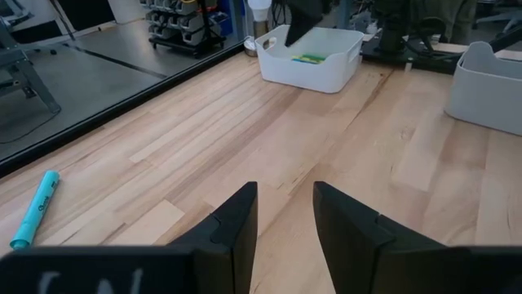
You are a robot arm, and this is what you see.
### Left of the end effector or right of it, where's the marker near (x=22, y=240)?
Left

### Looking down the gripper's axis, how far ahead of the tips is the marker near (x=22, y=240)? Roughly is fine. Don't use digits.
Fourteen centimetres

